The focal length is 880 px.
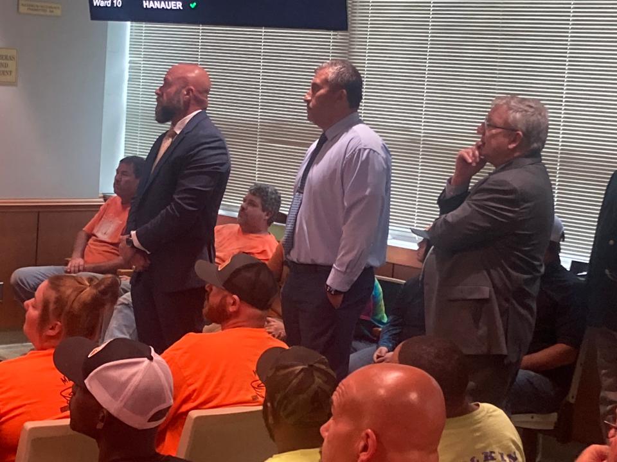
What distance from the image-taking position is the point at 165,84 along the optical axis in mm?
3695

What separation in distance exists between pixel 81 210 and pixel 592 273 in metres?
3.44

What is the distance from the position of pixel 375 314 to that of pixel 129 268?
173 centimetres

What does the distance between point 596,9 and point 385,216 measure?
147cm

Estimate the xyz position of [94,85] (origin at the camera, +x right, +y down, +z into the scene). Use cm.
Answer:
(-138, -93, 565)

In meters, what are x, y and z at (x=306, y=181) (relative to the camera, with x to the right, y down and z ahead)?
(-0.01, -0.18, 3.27)

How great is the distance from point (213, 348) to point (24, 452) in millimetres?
641

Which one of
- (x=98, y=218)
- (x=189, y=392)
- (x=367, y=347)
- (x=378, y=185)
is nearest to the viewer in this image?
(x=189, y=392)

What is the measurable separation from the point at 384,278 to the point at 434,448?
117 inches

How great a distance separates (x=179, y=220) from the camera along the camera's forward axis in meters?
3.49

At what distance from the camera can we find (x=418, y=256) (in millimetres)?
4219

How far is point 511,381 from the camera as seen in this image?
9.75 feet

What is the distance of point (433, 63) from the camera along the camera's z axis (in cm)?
445

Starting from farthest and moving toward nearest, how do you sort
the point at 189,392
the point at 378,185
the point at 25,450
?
1. the point at 378,185
2. the point at 189,392
3. the point at 25,450

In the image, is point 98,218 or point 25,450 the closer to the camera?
point 25,450

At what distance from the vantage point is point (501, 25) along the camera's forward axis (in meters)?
4.19

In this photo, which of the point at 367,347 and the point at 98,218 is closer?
the point at 367,347

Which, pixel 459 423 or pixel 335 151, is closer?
pixel 459 423

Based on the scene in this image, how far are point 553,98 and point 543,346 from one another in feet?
3.85

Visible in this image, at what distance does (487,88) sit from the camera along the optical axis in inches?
168

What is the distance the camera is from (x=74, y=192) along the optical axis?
18.6ft

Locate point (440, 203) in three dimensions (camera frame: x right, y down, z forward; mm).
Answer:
(467, -99, 3115)

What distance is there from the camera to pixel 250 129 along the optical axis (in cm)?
536
